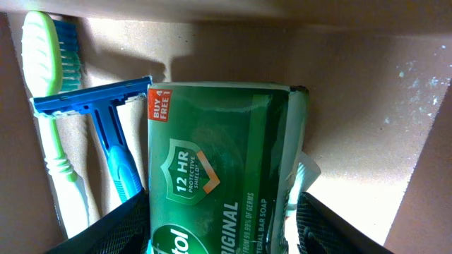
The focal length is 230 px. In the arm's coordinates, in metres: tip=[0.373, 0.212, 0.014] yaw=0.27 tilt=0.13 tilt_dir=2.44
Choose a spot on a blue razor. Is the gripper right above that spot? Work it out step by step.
Blue razor: pixel (96, 101)
Where the gripper would land: (223, 209)
Offset right in the picture ≈ -0.048 m
Offset up in the picture ≈ 0.044 m
Picture right, in the arm's axes = (cos(yaw), sin(yaw)) = (cos(0.27), sin(0.27)) = (0.964, 0.267)
Picture up, in the arm's axes = (-sin(yaw), cos(yaw)) = (-0.267, 0.964)
Move = offset right · picture right + offset up · picture up = -0.048 · (0.964, 0.267) + 0.044 · (-0.267, 0.964) = (-0.058, 0.030) m
Goal = tip + move = (0.373, 0.212) + (-0.058, 0.030) = (0.315, 0.242) m
Length of the move = √((-0.058)² + 0.030²) = 0.065 m
Lined up (within 0.02 m)? 0.065 ≥ 0.02, so no
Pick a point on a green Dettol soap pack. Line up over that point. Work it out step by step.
Green Dettol soap pack: pixel (227, 126)
Where the gripper would land: (223, 209)
Offset right in the picture ≈ 0.002 m
Offset up in the picture ≈ 0.041 m
Picture right, in the arm's axes = (cos(yaw), sin(yaw)) = (cos(0.27), sin(0.27)) = (0.964, 0.267)
Picture up, in the arm's axes = (-sin(yaw), cos(yaw)) = (-0.267, 0.964)
Move = offset right · picture right + offset up · picture up = 0.002 · (0.964, 0.267) + 0.041 · (-0.267, 0.964) = (-0.009, 0.040) m
Goal = tip + move = (0.373, 0.212) + (-0.009, 0.040) = (0.364, 0.252) m
Length of the move = √((-0.009)² + 0.040²) = 0.041 m
Lined up before moving (within 0.02 m)? 0.041 ≥ 0.02, so no
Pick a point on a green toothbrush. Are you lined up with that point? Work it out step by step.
Green toothbrush: pixel (51, 60)
Where the gripper would land: (223, 209)
Offset right in the picture ≈ -0.064 m
Offset up in the picture ≈ 0.059 m
Picture right, in the arm's axes = (cos(yaw), sin(yaw)) = (cos(0.27), sin(0.27)) = (0.964, 0.267)
Picture up, in the arm's axes = (-sin(yaw), cos(yaw)) = (-0.267, 0.964)
Move = offset right · picture right + offset up · picture up = -0.064 · (0.964, 0.267) + 0.059 · (-0.267, 0.964) = (-0.077, 0.040) m
Goal = tip + move = (0.373, 0.212) + (-0.077, 0.040) = (0.296, 0.252) m
Length of the move = √((-0.077)² + 0.040²) = 0.087 m
Lined up (within 0.02 m)? 0.087 ≥ 0.02, so no
